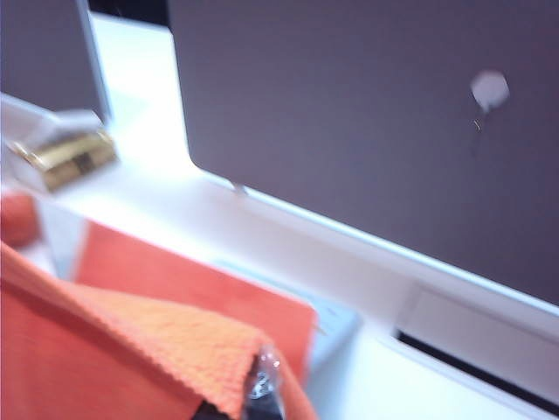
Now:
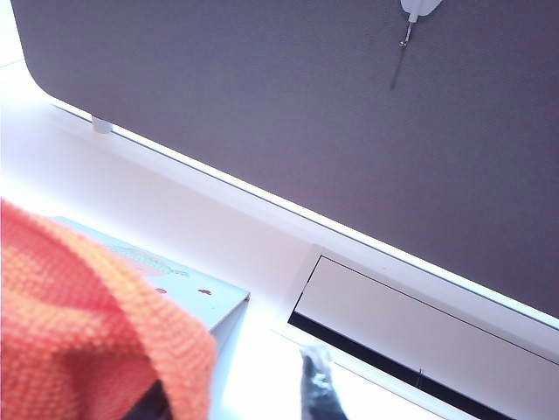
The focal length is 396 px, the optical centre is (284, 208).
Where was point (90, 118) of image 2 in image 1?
[230, 184]
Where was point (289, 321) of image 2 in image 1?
[397, 338]
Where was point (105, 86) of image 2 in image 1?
[246, 163]
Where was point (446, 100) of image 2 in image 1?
[514, 165]
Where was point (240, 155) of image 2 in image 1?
[348, 208]
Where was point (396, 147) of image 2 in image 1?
[477, 200]
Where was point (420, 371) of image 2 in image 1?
[509, 380]
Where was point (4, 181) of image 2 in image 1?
[183, 235]
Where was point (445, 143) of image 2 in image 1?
[517, 196]
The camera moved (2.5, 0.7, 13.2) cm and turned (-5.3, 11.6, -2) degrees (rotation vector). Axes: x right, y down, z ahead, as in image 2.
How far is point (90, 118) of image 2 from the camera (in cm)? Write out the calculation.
In image 1: (230, 184)
Lens distortion: small
Without the rotation = (230, 184) rotated by (5.3, -11.6, 2) degrees = (145, 141)
Shift in x = 145 - 90 = 55 px
Pixels from centre = 145 - 284 = -139 px
Depth = (focal length · move right - pixels from centre · move ahead) / shift = (396 · 2.5 - (-139) · 13.2) / 55 = (990 - (-1834.8)) / 55 = 2824.8 / 55 = 51.4 cm
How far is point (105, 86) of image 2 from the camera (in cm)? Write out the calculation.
In image 1: (246, 163)
Lens distortion: small
Without the rotation = (246, 163) rotated by (5.3, -11.6, 2) degrees = (163, 120)
Shift in x = 163 - 105 = 58 px
Pixels from centre = 163 - 284 = -121 px
Depth = (focal length · move right - pixels from centre · move ahead) / shift = (396 · 2.5 - (-121) · 13.2) / 58 = (990 - (-1597.2)) / 58 = 2587.2 / 58 = 44.6 cm
